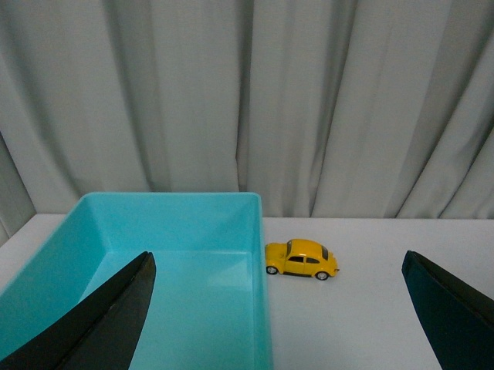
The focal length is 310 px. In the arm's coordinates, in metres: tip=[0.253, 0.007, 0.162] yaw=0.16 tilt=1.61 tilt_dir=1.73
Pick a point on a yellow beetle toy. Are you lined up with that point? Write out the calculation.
Yellow beetle toy: at (301, 260)
Where the gripper would land if lowered vertically: below the picture
Gap right in the picture: about 0.070 m
Gap up in the picture: about 0.244 m
Picture right, in the arm's axes = (cos(yaw), sin(yaw)) = (cos(0.16), sin(0.16)) = (0.987, 0.159)
Picture up, in the arm's axes = (-sin(yaw), cos(yaw)) = (-0.159, 0.987)
Move = gap right * picture right + gap up * picture up = 0.070 * (0.987, 0.159) + 0.244 * (-0.159, 0.987) = (0.030, 0.252) m
Target = tip + move = (0.253, 0.007) + (0.030, 0.252) = (0.283, 0.259) m
Length of the move = sqrt(0.030^2 + 0.252^2) = 0.254 m
Lined up (within 0.02 m)? 0.254 >= 0.02, so no
